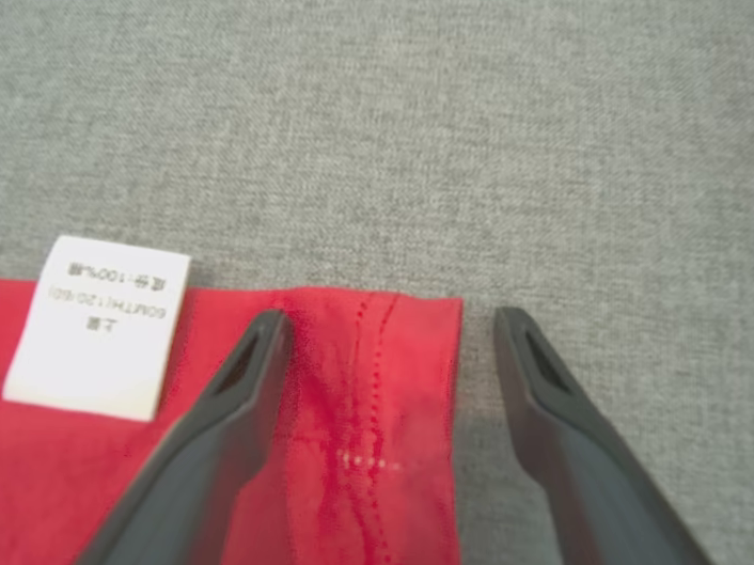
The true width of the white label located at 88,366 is 26 mm.
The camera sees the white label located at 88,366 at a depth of 96 mm.
